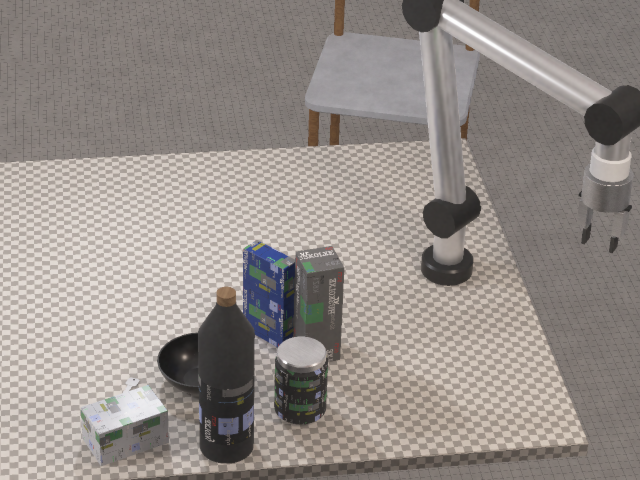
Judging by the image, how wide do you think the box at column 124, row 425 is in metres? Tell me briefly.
The box at column 124, row 425 is approximately 0.10 m in width.

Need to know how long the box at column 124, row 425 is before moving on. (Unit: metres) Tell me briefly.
The estimated length of the box at column 124, row 425 is 0.15 m.

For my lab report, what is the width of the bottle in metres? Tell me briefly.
The bottle is approximately 0.08 m in width.

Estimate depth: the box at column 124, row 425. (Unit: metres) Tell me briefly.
From the lens, the box at column 124, row 425 is about 2.68 m away.

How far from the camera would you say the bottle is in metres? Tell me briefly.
In this image, the depth of the bottle is roughly 2.62 m.

